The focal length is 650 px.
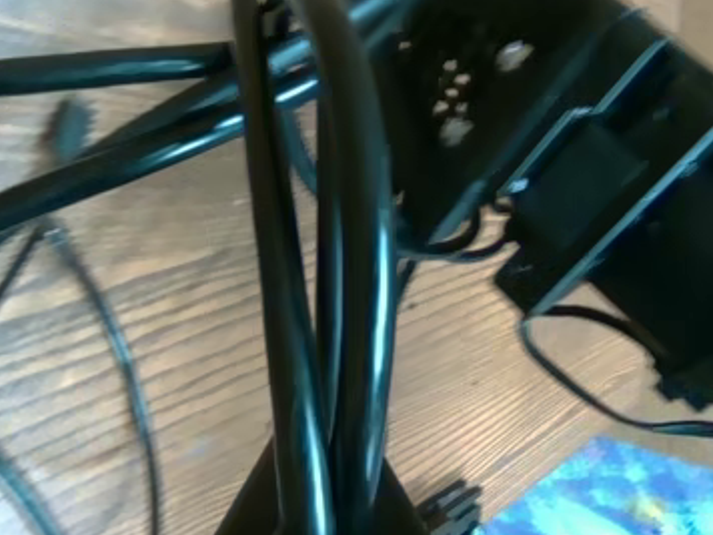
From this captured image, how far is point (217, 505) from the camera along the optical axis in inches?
13.08

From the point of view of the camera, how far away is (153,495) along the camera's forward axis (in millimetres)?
301

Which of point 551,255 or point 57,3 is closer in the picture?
point 551,255

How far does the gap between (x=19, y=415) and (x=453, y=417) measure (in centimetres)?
32.2

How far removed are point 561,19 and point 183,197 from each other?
19.4cm

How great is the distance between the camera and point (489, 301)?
504mm

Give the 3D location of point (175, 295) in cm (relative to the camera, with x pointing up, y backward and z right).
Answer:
(-1.2, -29.1, -8.2)

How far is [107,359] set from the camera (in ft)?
0.893

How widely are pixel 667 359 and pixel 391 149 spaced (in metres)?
0.087

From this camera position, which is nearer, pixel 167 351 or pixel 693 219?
pixel 693 219

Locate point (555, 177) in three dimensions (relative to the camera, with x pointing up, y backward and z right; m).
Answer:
(0.020, -0.144, 0.044)

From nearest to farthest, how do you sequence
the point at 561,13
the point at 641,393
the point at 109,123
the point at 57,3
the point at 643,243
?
the point at 561,13 < the point at 643,243 < the point at 57,3 < the point at 109,123 < the point at 641,393

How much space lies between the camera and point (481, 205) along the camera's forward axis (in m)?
0.155

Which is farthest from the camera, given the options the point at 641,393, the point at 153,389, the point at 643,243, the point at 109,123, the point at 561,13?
the point at 641,393

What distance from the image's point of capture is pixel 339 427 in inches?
2.73

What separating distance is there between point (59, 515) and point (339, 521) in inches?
9.62

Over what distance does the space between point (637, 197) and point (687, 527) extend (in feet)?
2.742

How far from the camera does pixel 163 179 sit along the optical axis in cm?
27.7

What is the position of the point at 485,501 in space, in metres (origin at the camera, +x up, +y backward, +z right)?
(-0.195, -0.557, 0.107)

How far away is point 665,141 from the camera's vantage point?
133 millimetres

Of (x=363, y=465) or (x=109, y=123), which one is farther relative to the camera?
(x=109, y=123)

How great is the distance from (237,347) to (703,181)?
22.9cm

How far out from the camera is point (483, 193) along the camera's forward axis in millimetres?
150
